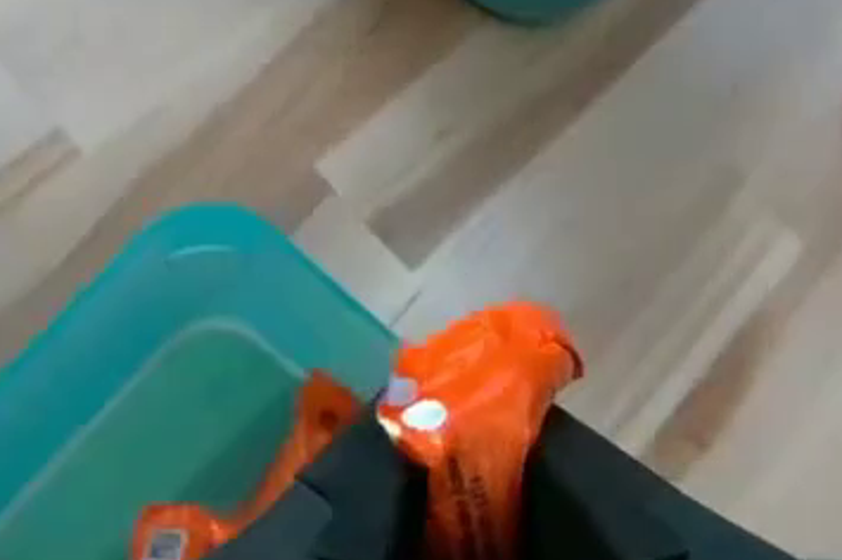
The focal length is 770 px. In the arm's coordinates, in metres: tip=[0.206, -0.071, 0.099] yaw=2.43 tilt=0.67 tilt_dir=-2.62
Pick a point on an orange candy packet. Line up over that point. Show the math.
Orange candy packet: pixel (487, 364)
Going straight down, the gripper lands at: (333, 464)
Offset right in the image ≈ -0.005 m, ignoring height (the point only appears right of the landing spot because of the viewpoint)
Offset up in the image ≈ 0.004 m
Image right, in the arm's axes = (cos(yaw), sin(yaw)) = (cos(2.43), sin(2.43)) = (-0.757, 0.653)
Image up, in the arm's axes = (-sin(yaw), cos(yaw)) = (-0.653, -0.757)
Move = offset right × image right + offset up × image up = -0.005 × (-0.757, 0.653) + 0.004 × (-0.653, -0.757) = (0.001, -0.006) m
Target = tip + move = (0.206, -0.071) + (0.001, -0.006) = (0.207, -0.077) m
Length of the move = √(0.001² + (-0.006)²) = 0.006 m
Lined up to begin with (within 0.02 m)? 0.006 < 0.02, so yes
